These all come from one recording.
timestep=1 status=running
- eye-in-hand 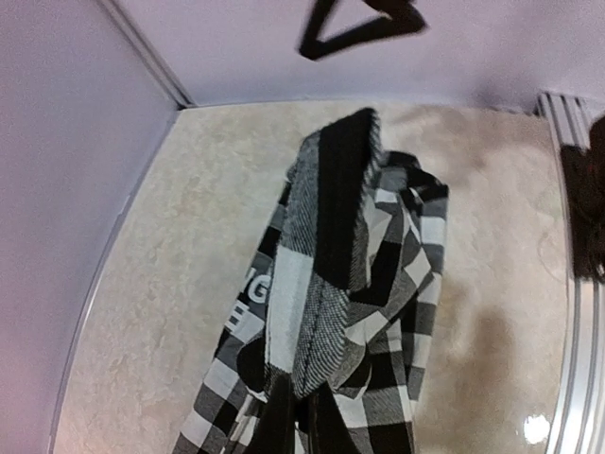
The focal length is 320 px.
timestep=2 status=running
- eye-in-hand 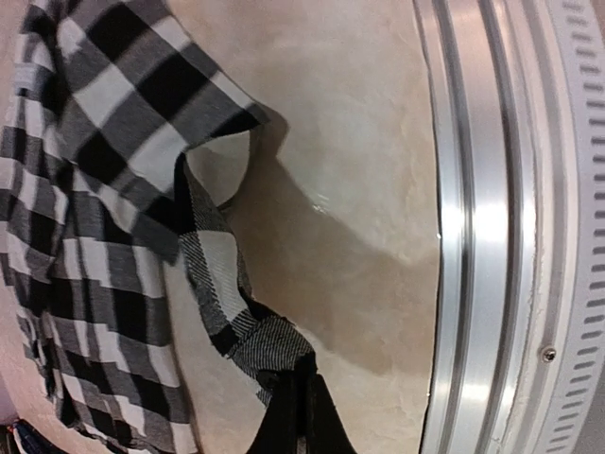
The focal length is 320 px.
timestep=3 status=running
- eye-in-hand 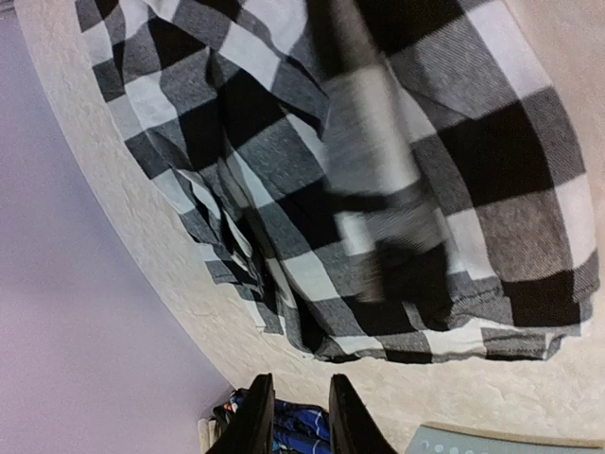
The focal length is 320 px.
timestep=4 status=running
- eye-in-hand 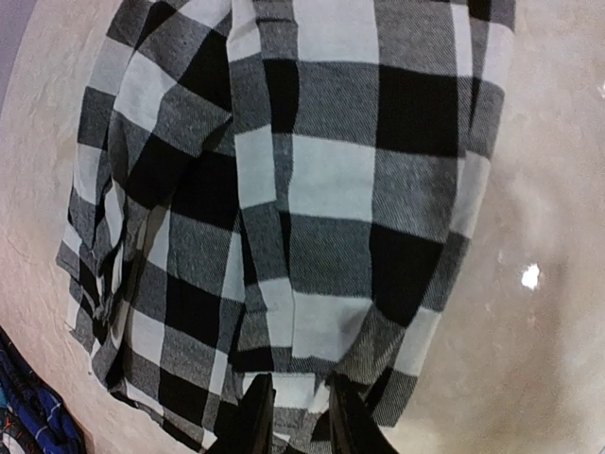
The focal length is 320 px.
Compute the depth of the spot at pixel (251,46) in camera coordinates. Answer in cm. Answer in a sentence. In camera coordinates, the spot at pixel (251,46) has a depth of 14.7cm.
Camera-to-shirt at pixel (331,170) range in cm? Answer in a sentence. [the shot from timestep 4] Looking through the camera, the shirt at pixel (331,170) is about 15.3cm away.
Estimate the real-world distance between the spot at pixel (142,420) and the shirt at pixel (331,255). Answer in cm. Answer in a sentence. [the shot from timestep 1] The distance from the spot at pixel (142,420) to the shirt at pixel (331,255) is 46.0cm.
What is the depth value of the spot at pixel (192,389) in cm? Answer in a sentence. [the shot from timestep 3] In camera coordinates, the spot at pixel (192,389) has a depth of 48.8cm.
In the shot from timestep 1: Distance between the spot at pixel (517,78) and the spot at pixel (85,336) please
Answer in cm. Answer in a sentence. The actual distance between the spot at pixel (517,78) and the spot at pixel (85,336) is close to 85.0cm.
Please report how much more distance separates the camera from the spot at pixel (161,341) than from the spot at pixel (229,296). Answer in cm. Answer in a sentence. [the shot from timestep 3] Depth-wise, the spot at pixel (161,341) exceeds the spot at pixel (229,296) by 15.8cm.
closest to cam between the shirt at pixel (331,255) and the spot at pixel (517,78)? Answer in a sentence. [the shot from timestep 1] Measured from the camera, the closer of the shirt at pixel (331,255) and the spot at pixel (517,78) is the shirt at pixel (331,255).
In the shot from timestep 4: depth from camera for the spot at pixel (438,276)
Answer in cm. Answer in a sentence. The distance between the lens and the spot at pixel (438,276) is 14.5cm.
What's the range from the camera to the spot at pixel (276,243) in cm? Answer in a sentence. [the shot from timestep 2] The scene depth at the spot at pixel (276,243) is 19.2cm.
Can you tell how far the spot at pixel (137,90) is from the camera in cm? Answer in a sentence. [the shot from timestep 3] The spot at pixel (137,90) is at a depth of 18.4cm.
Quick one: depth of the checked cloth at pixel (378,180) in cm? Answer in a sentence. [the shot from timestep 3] Judging by eye, the checked cloth at pixel (378,180) is 14.6cm from the camera.
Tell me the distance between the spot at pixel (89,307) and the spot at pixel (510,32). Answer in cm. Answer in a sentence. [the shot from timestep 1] In the real scene, the spot at pixel (89,307) and the spot at pixel (510,32) are separated by 81.8cm, point to point.
